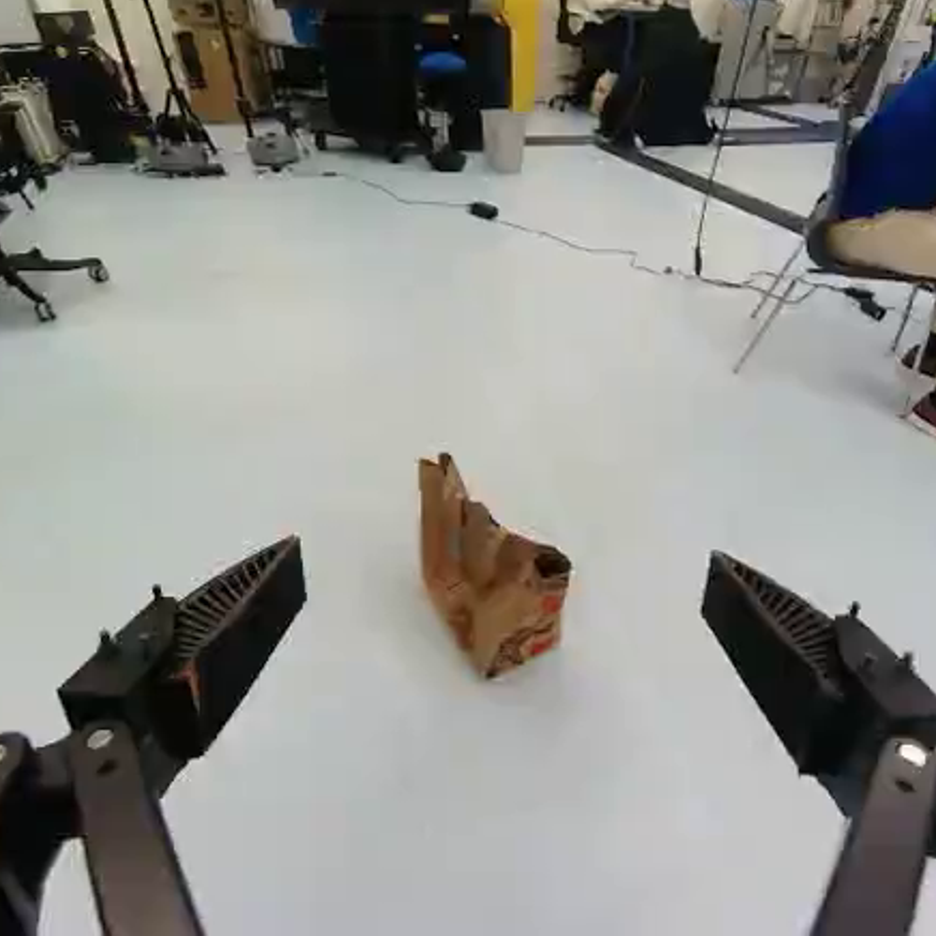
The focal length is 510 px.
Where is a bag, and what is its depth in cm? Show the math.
Pixel: (494, 582)
Endpoints: (427, 459), (542, 650)
Apparent span = sqrt((542 - 427)**2 + (650 - 459)**2) = 223 px
Physical span ~ 43.5 cm
Depth = focal length * physical span / apparent span = 510 * 43.5 / 223 = 99.5 cm
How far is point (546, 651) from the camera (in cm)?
103.9
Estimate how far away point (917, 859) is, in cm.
8.4
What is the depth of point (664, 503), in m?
1.37
